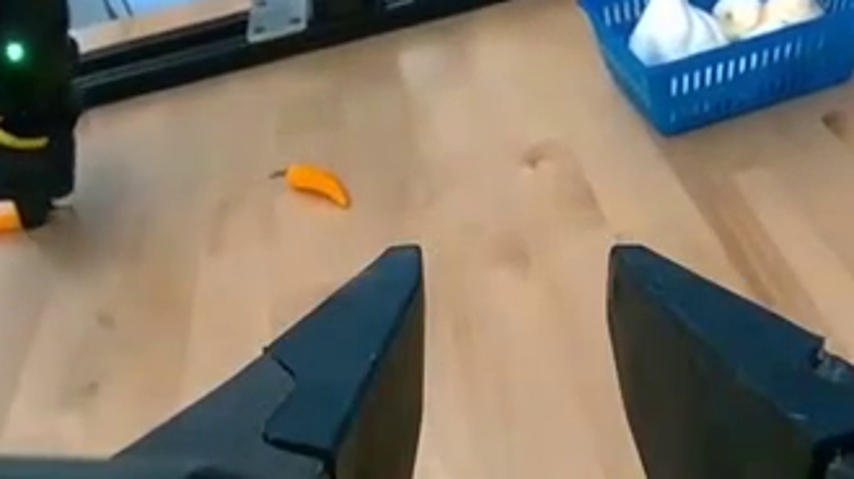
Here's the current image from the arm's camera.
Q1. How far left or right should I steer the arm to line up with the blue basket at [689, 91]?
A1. right by 13 centimeters

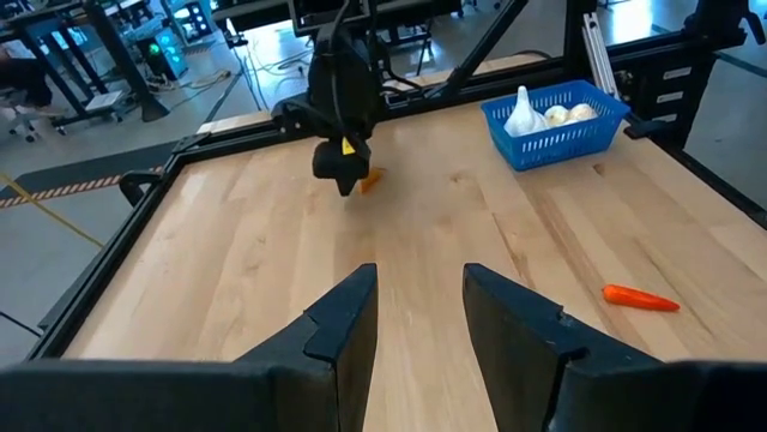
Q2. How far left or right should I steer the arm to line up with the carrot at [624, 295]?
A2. right by 19 centimeters

